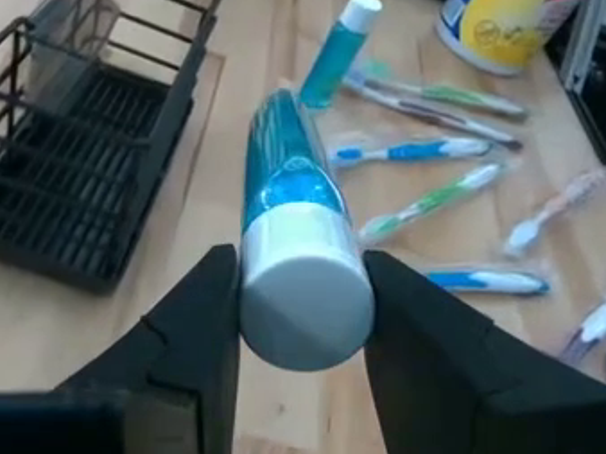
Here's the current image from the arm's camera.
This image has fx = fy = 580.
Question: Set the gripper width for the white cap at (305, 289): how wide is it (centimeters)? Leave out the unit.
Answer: 2.0

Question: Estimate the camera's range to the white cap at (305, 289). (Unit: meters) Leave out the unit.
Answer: 0.089

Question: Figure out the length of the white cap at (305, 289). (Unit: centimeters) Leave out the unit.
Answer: 2.8

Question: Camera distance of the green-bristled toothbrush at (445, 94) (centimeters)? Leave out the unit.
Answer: 50.3

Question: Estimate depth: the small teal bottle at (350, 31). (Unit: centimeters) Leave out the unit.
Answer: 40.3

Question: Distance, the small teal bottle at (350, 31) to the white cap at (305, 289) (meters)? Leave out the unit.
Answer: 0.341

